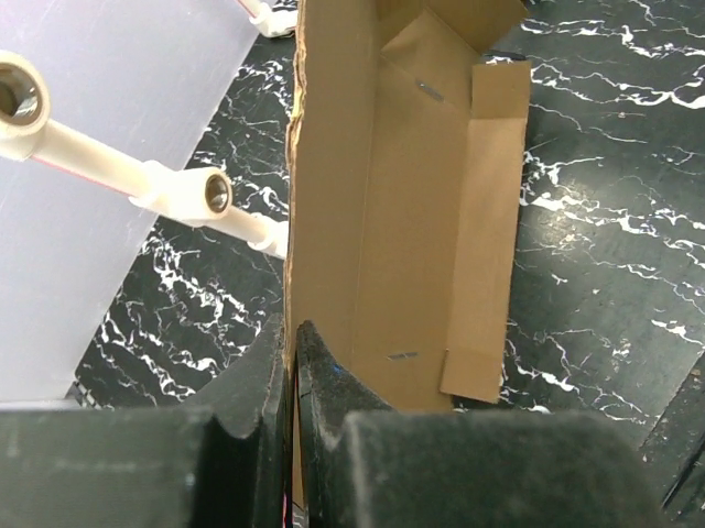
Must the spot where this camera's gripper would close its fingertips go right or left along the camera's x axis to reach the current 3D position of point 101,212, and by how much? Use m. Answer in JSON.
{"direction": "left", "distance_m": 0.363}

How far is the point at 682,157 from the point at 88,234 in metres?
0.75

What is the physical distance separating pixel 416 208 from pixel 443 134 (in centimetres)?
9.0

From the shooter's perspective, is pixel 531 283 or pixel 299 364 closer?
pixel 299 364

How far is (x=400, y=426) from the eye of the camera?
33 mm

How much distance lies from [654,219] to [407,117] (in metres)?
0.27

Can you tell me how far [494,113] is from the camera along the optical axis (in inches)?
20.68

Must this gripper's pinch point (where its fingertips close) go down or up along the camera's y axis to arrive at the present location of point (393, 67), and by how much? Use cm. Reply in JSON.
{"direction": "up", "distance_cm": 18.8}

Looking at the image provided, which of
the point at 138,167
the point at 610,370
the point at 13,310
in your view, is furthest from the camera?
the point at 13,310

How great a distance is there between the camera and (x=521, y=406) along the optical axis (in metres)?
0.50

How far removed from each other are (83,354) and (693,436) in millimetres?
829

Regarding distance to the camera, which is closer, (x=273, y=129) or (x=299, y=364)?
(x=299, y=364)

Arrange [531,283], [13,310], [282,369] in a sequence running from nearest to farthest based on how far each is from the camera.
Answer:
1. [282,369]
2. [531,283]
3. [13,310]

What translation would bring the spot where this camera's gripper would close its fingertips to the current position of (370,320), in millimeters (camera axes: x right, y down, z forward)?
(33, 27, 242)

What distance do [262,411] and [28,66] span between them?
0.23 m

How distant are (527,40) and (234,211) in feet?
1.37

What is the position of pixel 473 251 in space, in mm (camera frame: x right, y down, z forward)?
(127, -13, 525)

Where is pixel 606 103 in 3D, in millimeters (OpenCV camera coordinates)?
(267, -170, 535)

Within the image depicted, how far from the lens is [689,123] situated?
0.50 m

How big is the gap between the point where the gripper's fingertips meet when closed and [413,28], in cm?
37.1

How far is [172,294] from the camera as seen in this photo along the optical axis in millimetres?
721

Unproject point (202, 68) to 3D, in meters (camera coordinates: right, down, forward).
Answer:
(-0.233, -0.303, 0.717)

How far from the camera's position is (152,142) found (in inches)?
27.80

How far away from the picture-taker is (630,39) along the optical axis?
0.54 metres

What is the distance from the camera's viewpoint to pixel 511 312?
0.53 m

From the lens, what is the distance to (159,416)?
32 mm

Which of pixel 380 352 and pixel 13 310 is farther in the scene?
pixel 13 310
